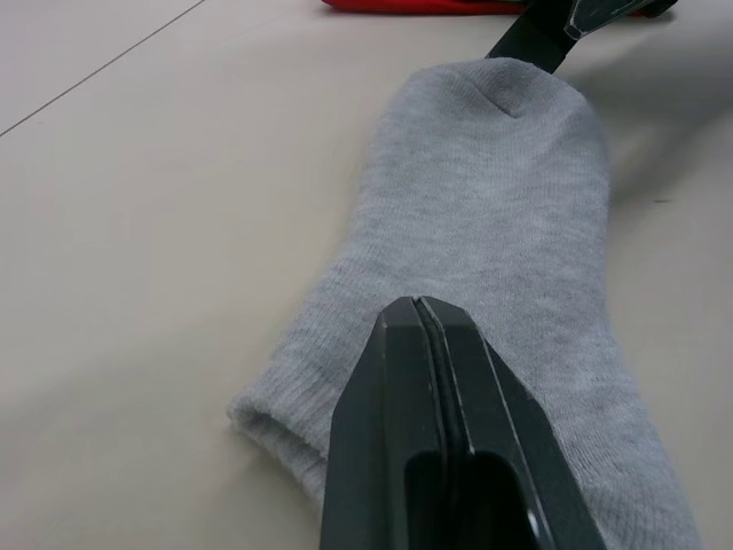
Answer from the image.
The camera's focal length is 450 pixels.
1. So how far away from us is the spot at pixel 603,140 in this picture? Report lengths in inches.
5.9 in
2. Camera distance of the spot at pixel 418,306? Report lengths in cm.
8.1 cm
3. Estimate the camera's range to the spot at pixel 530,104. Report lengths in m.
0.154 m
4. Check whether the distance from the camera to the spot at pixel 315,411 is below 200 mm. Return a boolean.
true
